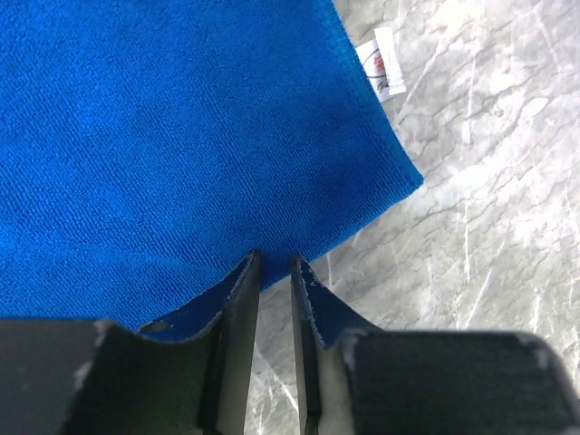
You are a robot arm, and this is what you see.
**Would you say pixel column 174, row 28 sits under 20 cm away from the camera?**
Yes.

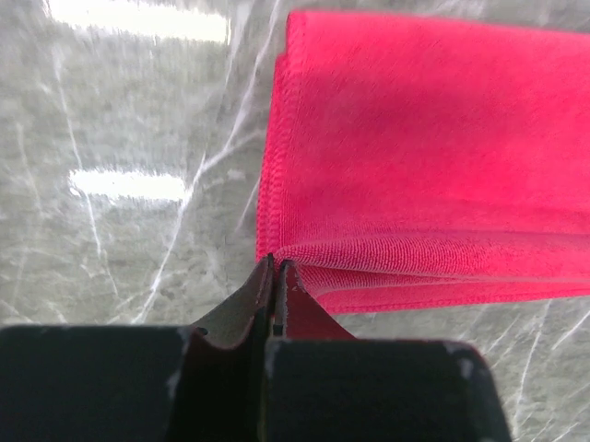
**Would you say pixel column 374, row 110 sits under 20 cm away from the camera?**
Yes.

